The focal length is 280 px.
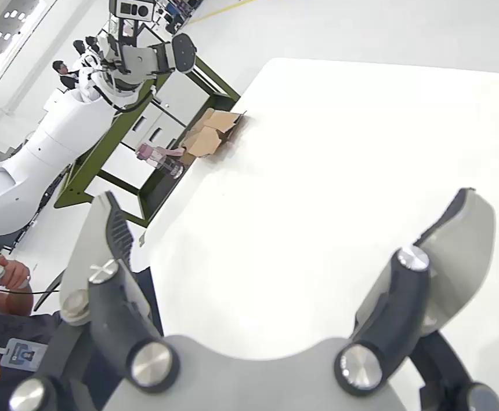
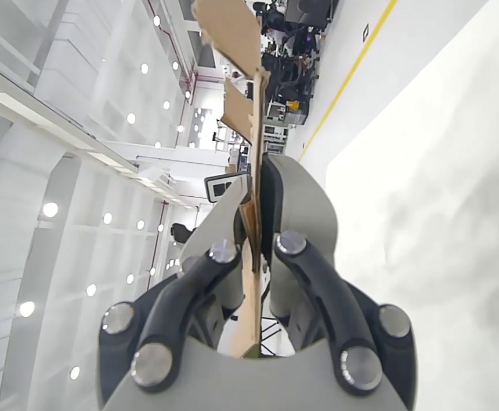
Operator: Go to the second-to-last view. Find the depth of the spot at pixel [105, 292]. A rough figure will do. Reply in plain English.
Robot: The spot at pixel [105, 292] has a depth from the camera of 8 centimeters.
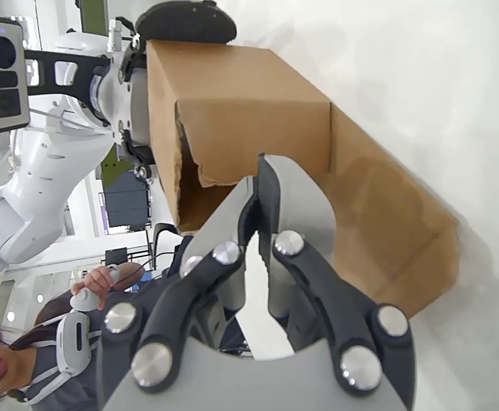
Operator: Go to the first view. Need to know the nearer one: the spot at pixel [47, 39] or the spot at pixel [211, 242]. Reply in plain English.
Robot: Of the spot at pixel [47, 39] and the spot at pixel [211, 242], the lower depth value goes to the spot at pixel [211, 242].
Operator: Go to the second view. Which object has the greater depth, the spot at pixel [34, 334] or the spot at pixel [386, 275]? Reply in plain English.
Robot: In terms of distance to the camera, between the spot at pixel [34, 334] and the spot at pixel [386, 275] the larger belongs to the spot at pixel [34, 334].
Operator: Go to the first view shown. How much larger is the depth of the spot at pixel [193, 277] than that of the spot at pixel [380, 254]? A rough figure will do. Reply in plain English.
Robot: From the viewpoint, the spot at pixel [193, 277] is farther than the spot at pixel [380, 254] by approximately 24 centimeters.
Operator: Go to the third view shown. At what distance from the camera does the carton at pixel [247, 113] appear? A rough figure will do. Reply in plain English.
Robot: From where the picture was taken, the carton at pixel [247, 113] is about 12 centimeters away.
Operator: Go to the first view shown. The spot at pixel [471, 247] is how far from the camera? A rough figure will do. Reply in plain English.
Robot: The camera sees the spot at pixel [471, 247] at a depth of 8 centimeters.
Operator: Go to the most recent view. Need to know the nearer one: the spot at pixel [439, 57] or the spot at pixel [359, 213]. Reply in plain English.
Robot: Between the spot at pixel [439, 57] and the spot at pixel [359, 213], the one that comes first in depth is the spot at pixel [439, 57].
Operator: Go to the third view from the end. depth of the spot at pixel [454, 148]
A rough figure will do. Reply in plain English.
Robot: The spot at pixel [454, 148] has a depth from the camera of 28 centimeters.
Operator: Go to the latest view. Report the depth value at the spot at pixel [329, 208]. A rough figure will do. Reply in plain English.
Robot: The distance from the camera to the spot at pixel [329, 208] is 9 centimeters.
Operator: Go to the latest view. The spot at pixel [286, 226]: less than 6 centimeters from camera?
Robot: no
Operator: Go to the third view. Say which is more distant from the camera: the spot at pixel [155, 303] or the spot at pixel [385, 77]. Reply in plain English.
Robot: Between the spot at pixel [155, 303] and the spot at pixel [385, 77], the more distant from the lens is the spot at pixel [385, 77].
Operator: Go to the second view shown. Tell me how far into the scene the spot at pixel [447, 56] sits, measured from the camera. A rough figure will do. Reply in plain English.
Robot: Seen from the camera, the spot at pixel [447, 56] lies at a depth of 28 centimeters.
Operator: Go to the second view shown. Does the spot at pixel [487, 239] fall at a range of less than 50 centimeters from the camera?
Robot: yes
